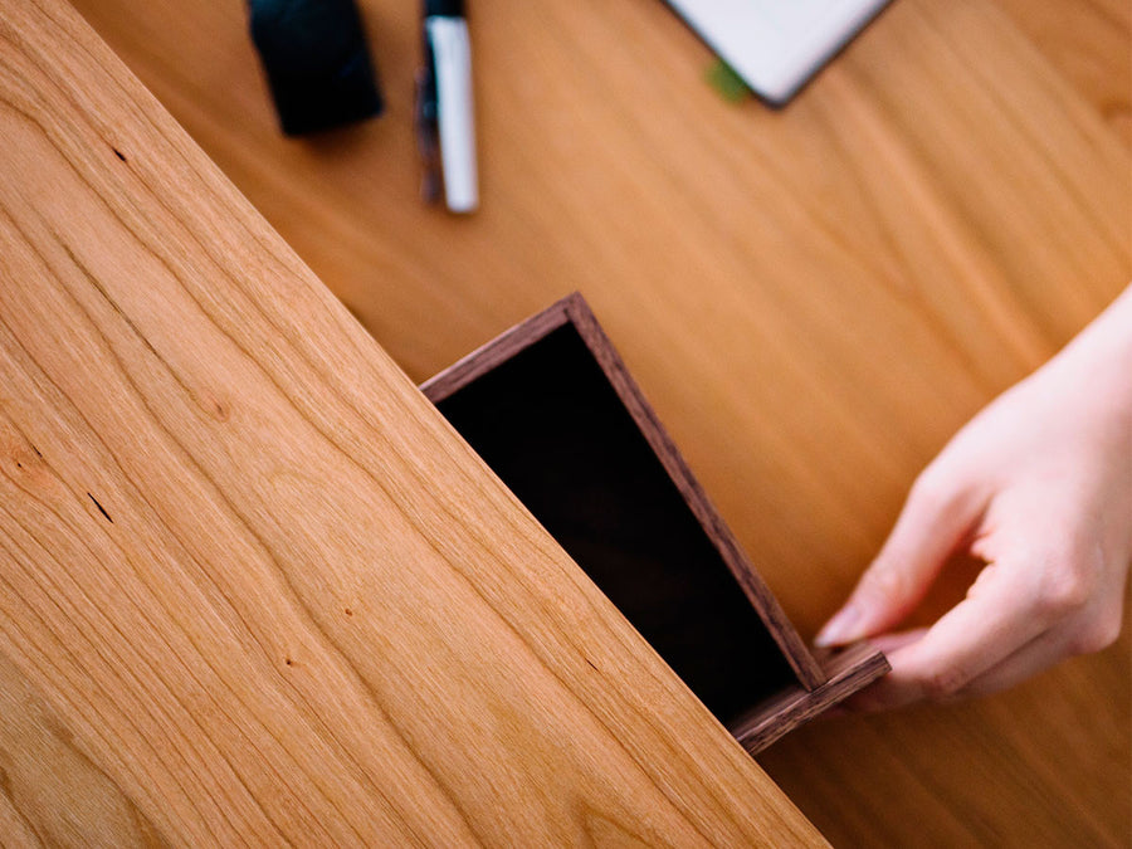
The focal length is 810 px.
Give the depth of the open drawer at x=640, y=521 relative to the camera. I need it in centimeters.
25.0
